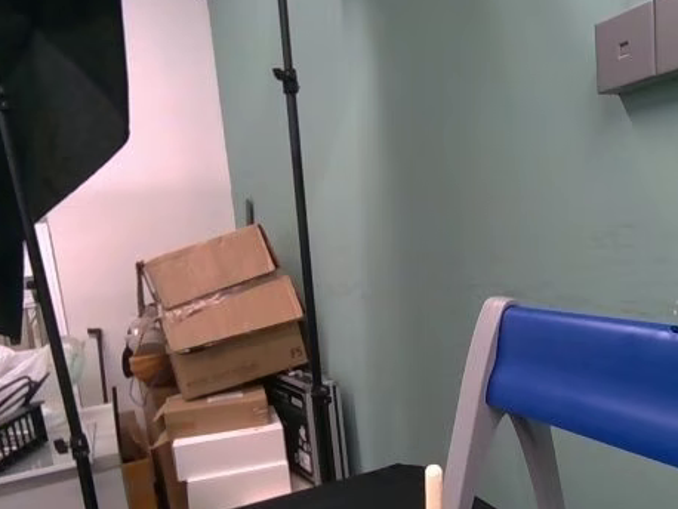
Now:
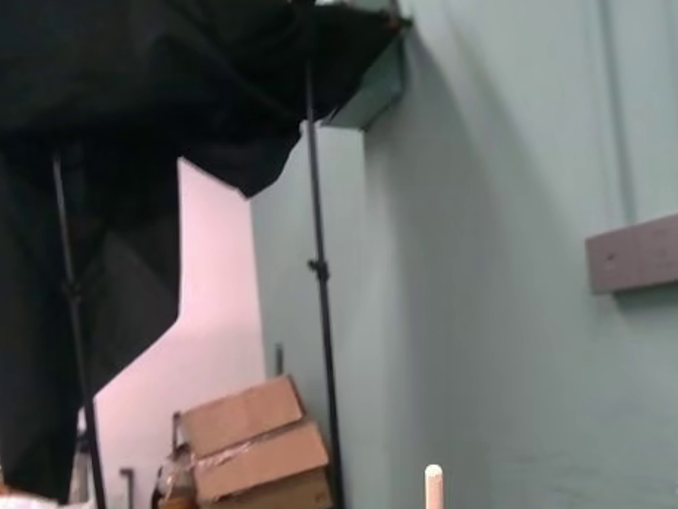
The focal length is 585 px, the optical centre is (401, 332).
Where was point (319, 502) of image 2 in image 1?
[294, 357]
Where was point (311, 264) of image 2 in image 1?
[277, 72]
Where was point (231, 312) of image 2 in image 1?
[197, 166]
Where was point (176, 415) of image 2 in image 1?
[140, 264]
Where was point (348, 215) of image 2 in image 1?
[321, 40]
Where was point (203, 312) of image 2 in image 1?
[166, 165]
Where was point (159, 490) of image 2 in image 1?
[129, 348]
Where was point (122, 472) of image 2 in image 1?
[90, 332]
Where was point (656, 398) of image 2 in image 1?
[660, 212]
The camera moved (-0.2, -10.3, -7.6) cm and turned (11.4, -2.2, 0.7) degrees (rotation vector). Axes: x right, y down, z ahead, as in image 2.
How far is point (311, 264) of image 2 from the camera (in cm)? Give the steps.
Same point in image 1: (277, 72)
Lens distortion: small
Without the rotation = (277, 72) rotated by (-11.4, 2.2, -0.7) degrees = (305, 204)
Parallax in y = 204 - 264 = -60 px
Pixels from centre = 204 - 332 = -128 px
Depth = (focal length · move down - pixels from centre · move ahead) / parallax = (585 · (-10.3) - (-128) · (-7.6)) / (-60) = (-6025.5 - 972.8) / (-60) = -6998.3 / (-60) = 116.6 cm
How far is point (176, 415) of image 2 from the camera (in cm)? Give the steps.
Same point in image 1: (140, 264)
Lens distortion: small
Without the rotation = (140, 264) rotated by (-11.4, 2.2, -0.7) degrees = (167, 384)
Parallax in y = 384 - 415 = -31 px
Pixels from centre = 384 - 332 = 52 px
Depth = (focal length · move down - pixels from centre · move ahead) / parallax = (585 · (-10.3) - 52 · (-7.6)) / (-31) = (-6025.5 - (-395.2)) / (-31) = -5630.3 / (-31) = 181.6 cm
